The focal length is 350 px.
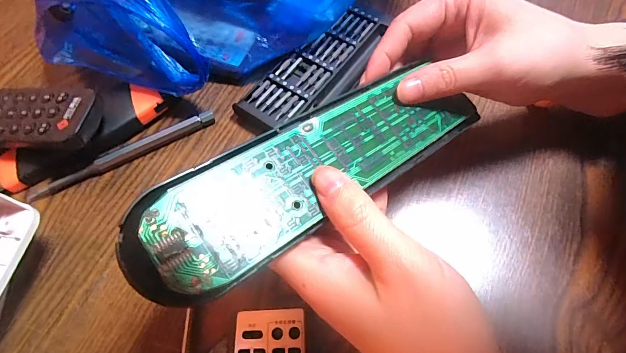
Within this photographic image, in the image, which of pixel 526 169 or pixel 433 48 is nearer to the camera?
pixel 433 48

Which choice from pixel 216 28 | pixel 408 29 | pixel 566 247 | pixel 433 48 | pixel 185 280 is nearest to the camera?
pixel 185 280

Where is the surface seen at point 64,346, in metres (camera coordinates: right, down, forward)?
(-0.146, 0.100, 0.207)

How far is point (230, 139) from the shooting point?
0.901 ft

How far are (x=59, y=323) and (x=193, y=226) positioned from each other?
156 millimetres

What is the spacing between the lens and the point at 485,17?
0.601ft

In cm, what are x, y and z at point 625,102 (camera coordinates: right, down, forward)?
(20.3, -4.8, 22.8)

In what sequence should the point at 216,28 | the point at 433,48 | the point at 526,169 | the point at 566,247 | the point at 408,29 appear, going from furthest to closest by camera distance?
the point at 216,28 > the point at 526,169 > the point at 566,247 > the point at 433,48 > the point at 408,29

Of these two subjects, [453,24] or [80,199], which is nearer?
[453,24]

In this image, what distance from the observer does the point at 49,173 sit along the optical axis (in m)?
0.25

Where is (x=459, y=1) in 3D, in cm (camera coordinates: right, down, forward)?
(7.7, -9.2, 18.4)

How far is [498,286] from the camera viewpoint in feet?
0.74

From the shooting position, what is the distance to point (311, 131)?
16.1 centimetres

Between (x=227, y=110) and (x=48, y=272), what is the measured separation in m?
0.16

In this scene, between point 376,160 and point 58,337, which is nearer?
point 376,160

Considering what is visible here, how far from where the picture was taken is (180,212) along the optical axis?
127 millimetres

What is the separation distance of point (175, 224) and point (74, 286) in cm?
15.1

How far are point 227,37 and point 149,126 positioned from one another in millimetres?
100

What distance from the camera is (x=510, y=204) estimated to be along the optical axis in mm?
249

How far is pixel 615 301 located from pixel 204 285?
0.814ft

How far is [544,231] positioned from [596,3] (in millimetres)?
256

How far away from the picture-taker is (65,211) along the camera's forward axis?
24.6 cm

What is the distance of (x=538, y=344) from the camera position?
8.20 inches
